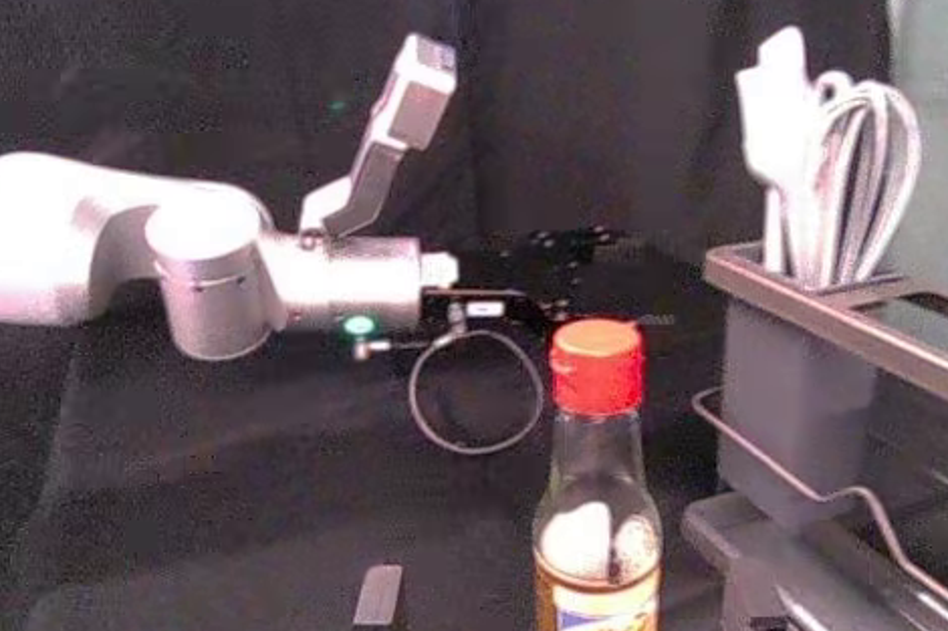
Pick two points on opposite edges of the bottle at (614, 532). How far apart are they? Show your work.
Actual size ≈ 4.4 cm
Opposite edges: (533, 532), (660, 532)
Apparent size = 660 - 533 = 127 px
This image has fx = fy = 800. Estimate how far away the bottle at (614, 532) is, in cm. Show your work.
Distance from the camera = focal length · actual size / apparent size = 800 · 4.4 / 127 = 27.7 cm
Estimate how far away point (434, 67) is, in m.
0.38
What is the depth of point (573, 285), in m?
0.48
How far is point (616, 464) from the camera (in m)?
0.27
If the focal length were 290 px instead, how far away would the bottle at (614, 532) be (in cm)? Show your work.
Distance from the camera = focal length · actual size / apparent size = 290 · 4.4 / 127 = 10.0 cm
